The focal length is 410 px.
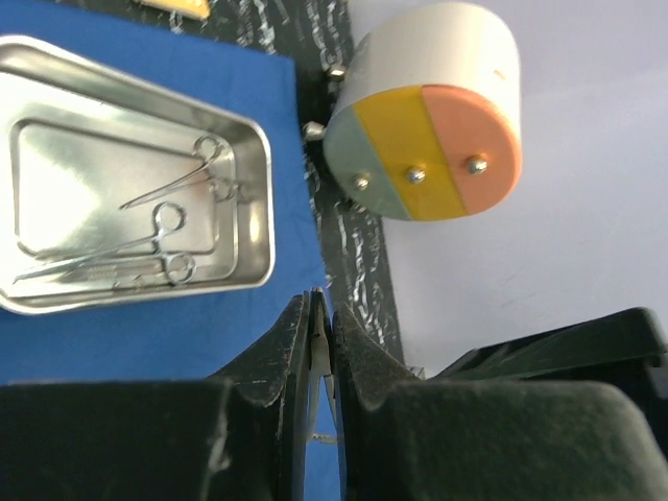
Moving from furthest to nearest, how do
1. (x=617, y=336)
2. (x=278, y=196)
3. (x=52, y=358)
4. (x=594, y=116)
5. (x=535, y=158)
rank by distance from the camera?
(x=535, y=158) > (x=594, y=116) > (x=278, y=196) > (x=52, y=358) > (x=617, y=336)

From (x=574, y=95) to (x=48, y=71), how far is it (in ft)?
2.144

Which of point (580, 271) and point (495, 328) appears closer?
point (580, 271)

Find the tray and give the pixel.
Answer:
(266, 209)

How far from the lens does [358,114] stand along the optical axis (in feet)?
1.535

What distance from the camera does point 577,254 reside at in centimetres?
66.2

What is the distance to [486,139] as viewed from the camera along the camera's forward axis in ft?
1.469

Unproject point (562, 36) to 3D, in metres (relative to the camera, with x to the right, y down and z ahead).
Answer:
(0.341, -0.314, 0.584)

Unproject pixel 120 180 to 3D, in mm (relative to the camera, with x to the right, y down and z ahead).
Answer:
(-163, -58, 322)

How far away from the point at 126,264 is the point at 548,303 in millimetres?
672

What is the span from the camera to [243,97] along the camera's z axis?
1.434 ft

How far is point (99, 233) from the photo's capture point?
30.6 cm

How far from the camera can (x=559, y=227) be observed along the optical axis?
66.3 centimetres

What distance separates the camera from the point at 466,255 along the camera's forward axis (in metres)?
0.751

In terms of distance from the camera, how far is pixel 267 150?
408 mm

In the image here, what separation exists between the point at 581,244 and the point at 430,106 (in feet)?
1.320

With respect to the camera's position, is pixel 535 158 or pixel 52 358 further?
pixel 535 158

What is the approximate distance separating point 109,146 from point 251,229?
0.497 ft
